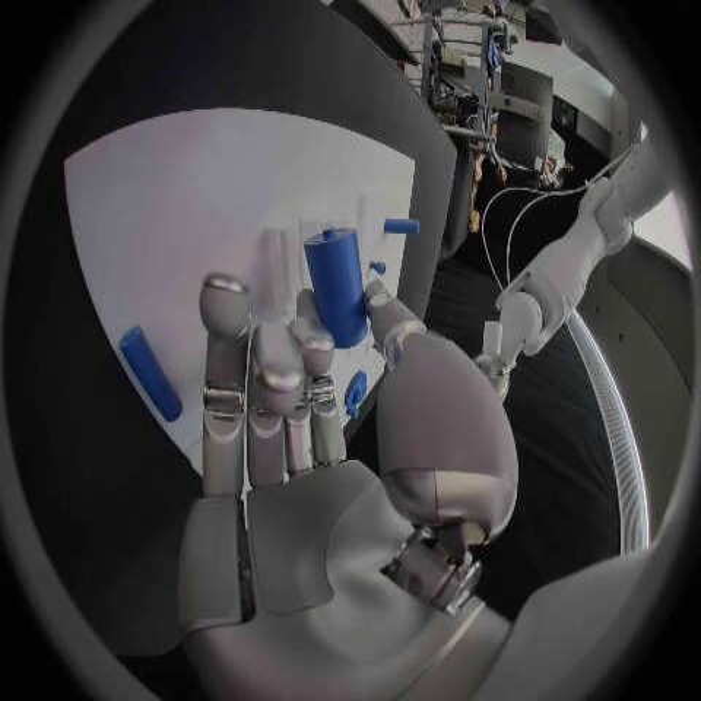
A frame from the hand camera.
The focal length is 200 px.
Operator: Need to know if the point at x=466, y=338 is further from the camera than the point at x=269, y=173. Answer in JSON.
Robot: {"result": true}
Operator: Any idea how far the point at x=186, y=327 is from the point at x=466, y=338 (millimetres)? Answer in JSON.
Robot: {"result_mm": 1768}
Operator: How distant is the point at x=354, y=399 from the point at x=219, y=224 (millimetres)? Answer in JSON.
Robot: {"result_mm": 303}
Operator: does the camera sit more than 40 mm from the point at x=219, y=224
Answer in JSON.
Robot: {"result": true}
